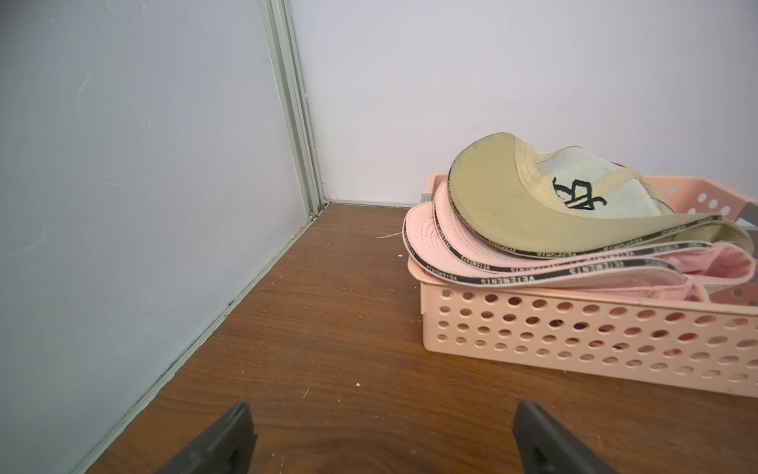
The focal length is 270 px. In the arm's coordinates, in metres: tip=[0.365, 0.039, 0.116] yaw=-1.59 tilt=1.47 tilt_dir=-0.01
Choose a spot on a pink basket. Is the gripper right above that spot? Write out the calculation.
Pink basket: at (672, 343)
Going straight down, the gripper lands: below the picture
Gap right in the picture ≈ 0.194 m
Gap up in the picture ≈ 0.068 m
Picture right, in the arm's axes = (cos(yaw), sin(yaw)) = (cos(-1.59), sin(-1.59)) = (-0.019, -1.000)
Picture up, in the arm's axes = (-sin(yaw), cos(yaw)) = (1.000, -0.019)
Move = gap right × picture right + gap up × picture up = 0.194 × (-0.019, -1.000) + 0.068 × (1.000, -0.019) = (0.064, -0.195) m
Goal = tip + move = (0.365, 0.039) + (0.064, -0.195) = (0.429, -0.156) m
Distance to move = √(0.064² + (-0.195)²) = 0.205 m
Lined up (within 0.02 m)? 0.205 ≥ 0.02, so no
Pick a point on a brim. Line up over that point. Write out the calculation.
Brim: at (527, 228)
Going straight down, the gripper lands: below the picture
Gap right in the picture ≈ 0.110 m
Gap up in the picture ≈ 0.125 m
Picture right, in the arm's axes = (cos(yaw), sin(yaw)) = (cos(-1.59), sin(-1.59)) = (-0.019, -1.000)
Picture up, in the arm's axes = (-sin(yaw), cos(yaw)) = (1.000, -0.019)
Move = gap right × picture right + gap up × picture up = 0.110 × (-0.019, -1.000) + 0.125 × (1.000, -0.019) = (0.123, -0.112) m
Goal = tip + move = (0.365, 0.039) + (0.123, -0.112) = (0.488, -0.073) m
Distance to move = √(0.123² + (-0.112)²) = 0.166 m
Lined up already (within 0.02 m)? 0.166 ≥ 0.02, so no
